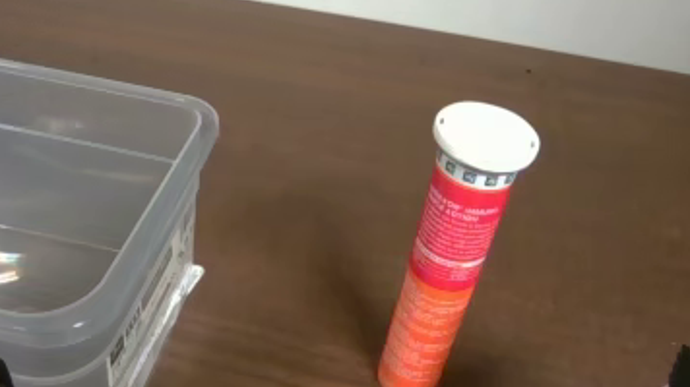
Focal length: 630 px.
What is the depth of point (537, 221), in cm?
39.3
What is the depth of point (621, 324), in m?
0.331
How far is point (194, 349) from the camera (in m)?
0.290
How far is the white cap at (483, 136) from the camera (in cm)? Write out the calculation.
Actual size: about 3.4 cm
Edges: (436, 125), (538, 150)
Size in the image = sqrt((538 - 436)^2 + (150 - 125)^2) = 105 px
Distance = focal length * actual size / size in the image = 630 * 3.4 / 105 = 20.4 cm
